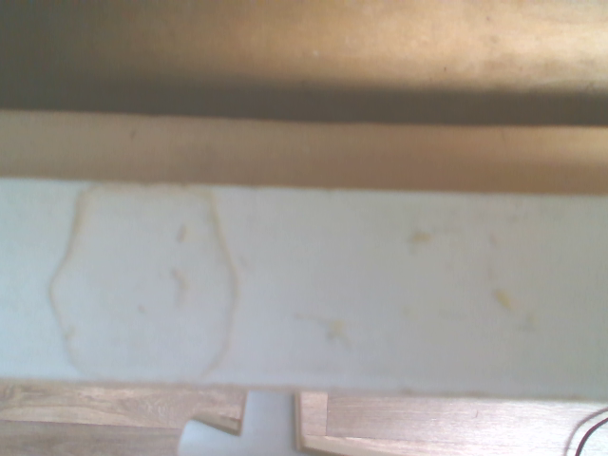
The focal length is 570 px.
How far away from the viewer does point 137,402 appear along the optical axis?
872mm

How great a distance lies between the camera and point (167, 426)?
0.866 meters

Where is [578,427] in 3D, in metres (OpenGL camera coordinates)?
(0.398, -0.299, -0.850)

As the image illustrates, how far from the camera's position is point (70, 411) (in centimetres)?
87.3

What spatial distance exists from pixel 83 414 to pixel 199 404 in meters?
0.174

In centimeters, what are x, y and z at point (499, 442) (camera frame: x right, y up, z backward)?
(28.2, -31.9, -85.0)

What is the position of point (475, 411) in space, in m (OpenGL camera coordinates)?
(0.250, -0.278, -0.858)

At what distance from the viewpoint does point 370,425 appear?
2.818ft

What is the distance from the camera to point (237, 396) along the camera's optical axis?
34.30 inches

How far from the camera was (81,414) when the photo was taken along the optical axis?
872mm

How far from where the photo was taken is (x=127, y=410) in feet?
2.856

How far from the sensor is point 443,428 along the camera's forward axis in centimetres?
85.5

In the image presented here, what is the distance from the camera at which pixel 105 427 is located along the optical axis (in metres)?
0.868

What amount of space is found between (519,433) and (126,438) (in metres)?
0.578
